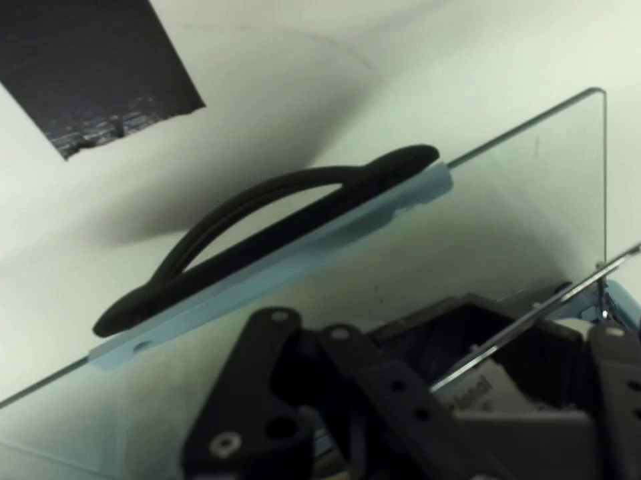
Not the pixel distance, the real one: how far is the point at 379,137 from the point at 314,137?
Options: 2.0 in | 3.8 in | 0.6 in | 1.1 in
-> 1.1 in
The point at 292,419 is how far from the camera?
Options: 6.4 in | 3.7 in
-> 3.7 in
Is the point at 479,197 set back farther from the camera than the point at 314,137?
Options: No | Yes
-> Yes
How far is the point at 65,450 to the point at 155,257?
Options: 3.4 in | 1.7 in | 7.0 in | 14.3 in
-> 3.4 in
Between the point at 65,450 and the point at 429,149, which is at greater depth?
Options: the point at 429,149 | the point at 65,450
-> the point at 65,450
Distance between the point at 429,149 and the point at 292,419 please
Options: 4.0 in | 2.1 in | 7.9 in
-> 4.0 in
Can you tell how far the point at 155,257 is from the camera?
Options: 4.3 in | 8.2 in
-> 8.2 in
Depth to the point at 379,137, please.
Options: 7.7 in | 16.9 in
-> 7.7 in
